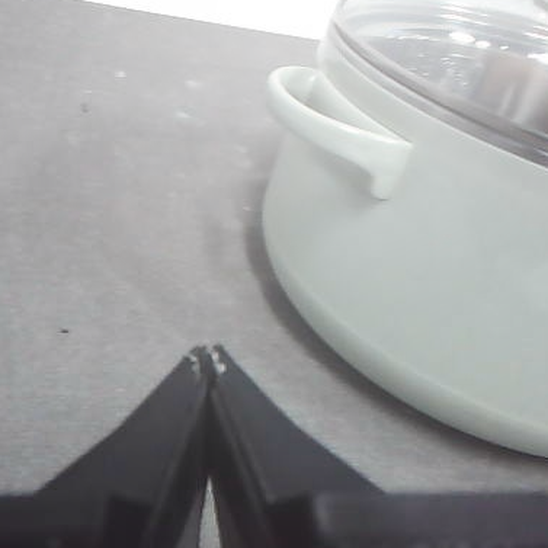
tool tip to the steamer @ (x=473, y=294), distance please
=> 14.6cm.
